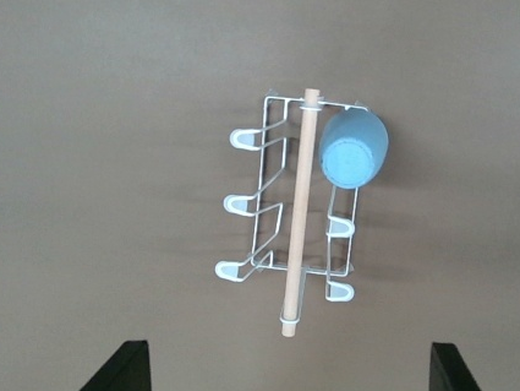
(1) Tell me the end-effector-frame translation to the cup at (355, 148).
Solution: 1.8 in right / 3.0 in up / 12.0 in forward
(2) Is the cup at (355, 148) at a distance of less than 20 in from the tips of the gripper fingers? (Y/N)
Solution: Y
